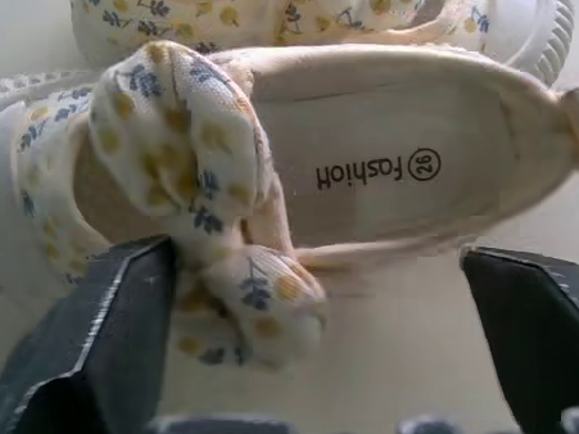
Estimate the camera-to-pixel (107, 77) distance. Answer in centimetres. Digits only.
9.7
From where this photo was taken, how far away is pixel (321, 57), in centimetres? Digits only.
10.7
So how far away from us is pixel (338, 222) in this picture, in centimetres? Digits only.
12.0
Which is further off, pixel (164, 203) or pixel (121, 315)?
pixel (164, 203)
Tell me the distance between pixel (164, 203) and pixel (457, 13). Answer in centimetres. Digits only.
9.8
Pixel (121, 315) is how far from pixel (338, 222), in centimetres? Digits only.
6.3
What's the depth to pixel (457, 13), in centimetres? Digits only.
14.0
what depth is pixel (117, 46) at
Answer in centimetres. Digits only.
15.3
